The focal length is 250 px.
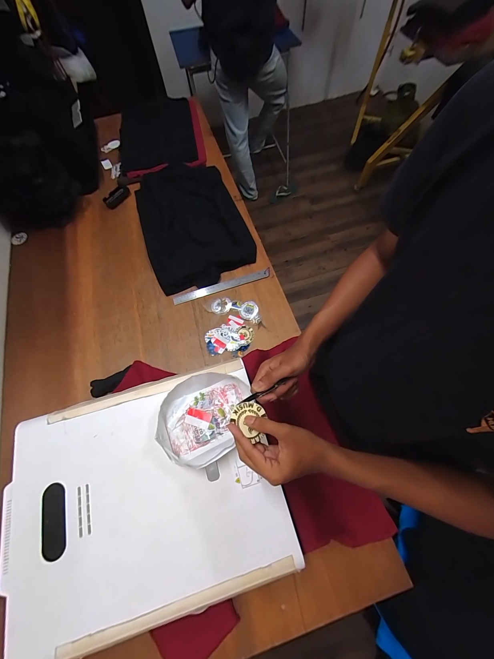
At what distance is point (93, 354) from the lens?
0.79 metres

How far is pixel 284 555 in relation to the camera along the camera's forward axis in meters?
0.45

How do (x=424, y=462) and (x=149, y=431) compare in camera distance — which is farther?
(x=149, y=431)

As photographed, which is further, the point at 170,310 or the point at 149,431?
the point at 170,310

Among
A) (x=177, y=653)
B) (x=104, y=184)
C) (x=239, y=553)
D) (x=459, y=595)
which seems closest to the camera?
(x=239, y=553)

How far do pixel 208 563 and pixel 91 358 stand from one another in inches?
24.42

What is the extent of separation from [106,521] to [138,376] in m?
0.33

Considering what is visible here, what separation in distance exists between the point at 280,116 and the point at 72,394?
246.7 cm

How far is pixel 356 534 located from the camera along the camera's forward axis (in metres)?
0.56

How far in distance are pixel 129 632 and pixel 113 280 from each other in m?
0.84

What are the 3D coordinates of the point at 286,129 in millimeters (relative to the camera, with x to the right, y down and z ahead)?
(344, -1739, 2220)

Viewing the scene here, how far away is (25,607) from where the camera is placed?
425 mm

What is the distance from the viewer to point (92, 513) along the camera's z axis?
47.9 cm

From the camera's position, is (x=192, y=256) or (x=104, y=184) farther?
(x=104, y=184)

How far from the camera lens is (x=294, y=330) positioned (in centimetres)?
79.2

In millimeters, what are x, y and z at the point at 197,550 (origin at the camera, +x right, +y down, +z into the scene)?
(-88, 396, 457)

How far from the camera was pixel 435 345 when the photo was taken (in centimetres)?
34.1

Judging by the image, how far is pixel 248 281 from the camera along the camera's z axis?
0.86 metres

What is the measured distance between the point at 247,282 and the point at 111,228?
22.42 inches

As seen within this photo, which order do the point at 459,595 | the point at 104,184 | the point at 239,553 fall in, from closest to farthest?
1. the point at 239,553
2. the point at 459,595
3. the point at 104,184

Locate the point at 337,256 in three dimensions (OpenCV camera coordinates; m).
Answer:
(0.661, -0.535, 1.856)

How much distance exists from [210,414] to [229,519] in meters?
0.19

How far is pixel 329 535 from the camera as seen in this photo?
1.781 feet
